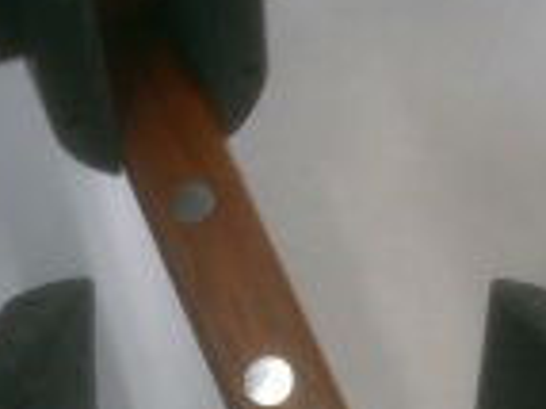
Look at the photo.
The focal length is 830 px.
> please estimate depth for the point at (265, 365)
(in cm) Just the number.
9.7
> please estimate depth for the point at (437, 101)
(in cm) Just the number.
20.7
> please estimate depth for the point at (334, 231)
(in cm) Just the number.
18.6
> please estimate depth for the point at (376, 391)
(in cm) Just the number.
16.9
> please estimate depth for the point at (143, 200)
(in cm) Just the number.
11.1
